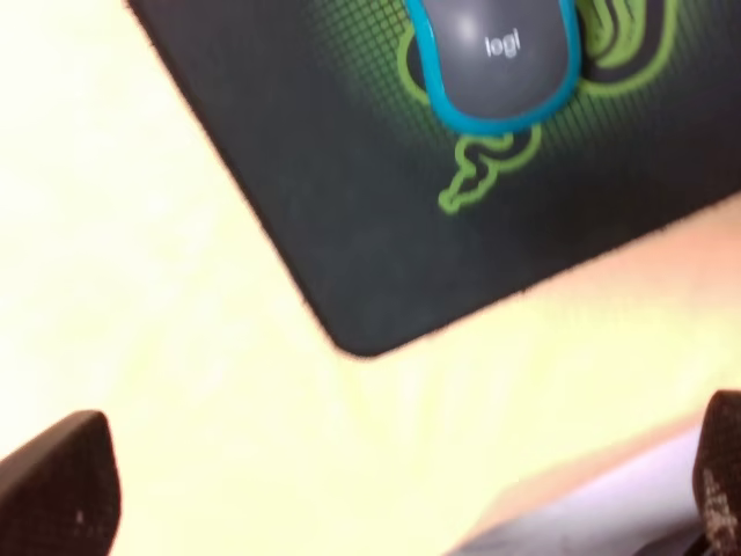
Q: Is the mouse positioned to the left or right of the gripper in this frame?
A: right
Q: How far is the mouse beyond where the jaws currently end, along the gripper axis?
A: 0.139 metres
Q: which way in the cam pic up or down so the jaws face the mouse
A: up
